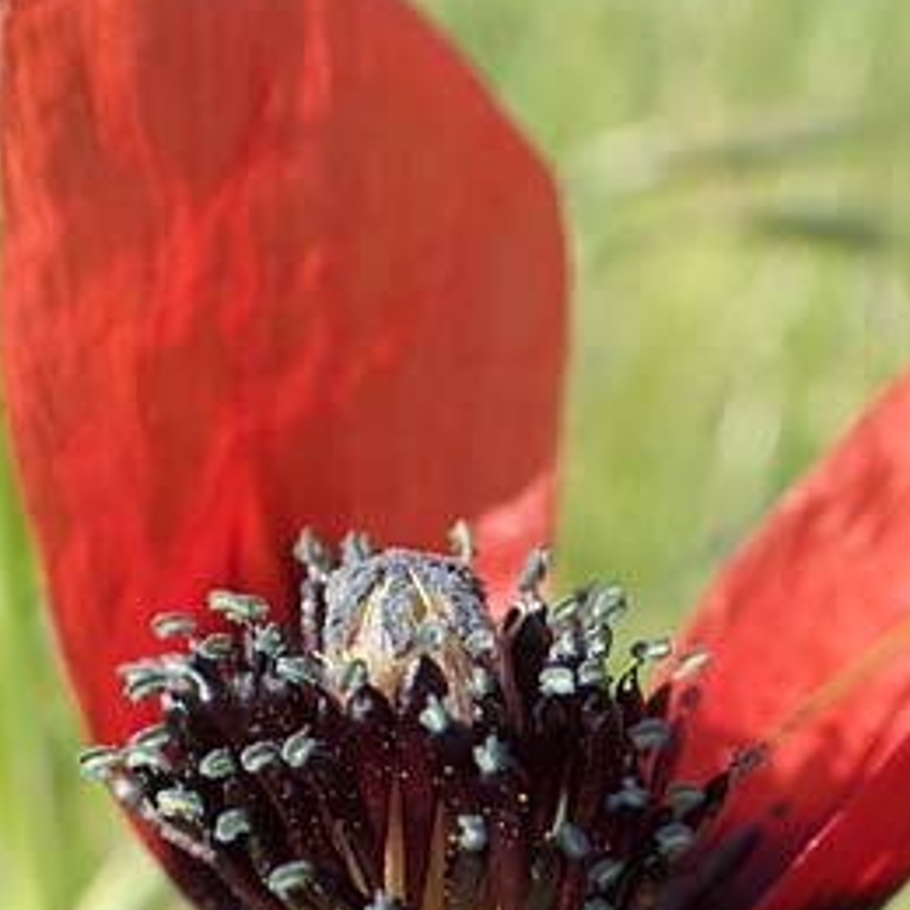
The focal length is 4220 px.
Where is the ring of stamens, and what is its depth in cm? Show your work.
Location: (411, 796)
Edges: (89, 754), (691, 845)
Size in pixels = sqrt((691 - 89)**2 + (845 - 754)**2) = 609 px
Real size ~ 1.5 cm
Distance = focal length * real size / size in pixels = 4220 * 1.5 / 609 = 10.4 cm
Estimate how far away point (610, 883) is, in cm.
10.3
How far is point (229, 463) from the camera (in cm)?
11.1
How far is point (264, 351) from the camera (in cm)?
11.0
